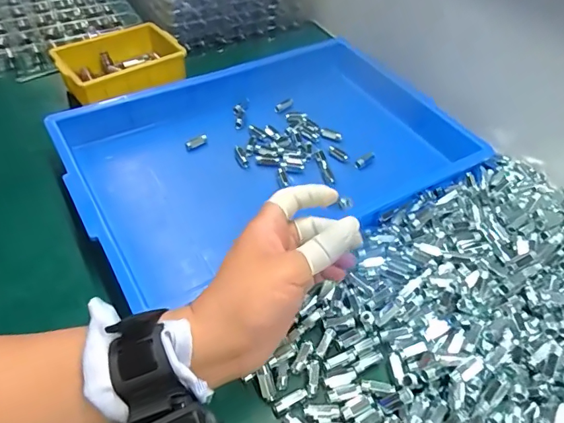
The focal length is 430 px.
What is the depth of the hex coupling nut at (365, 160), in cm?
52.0
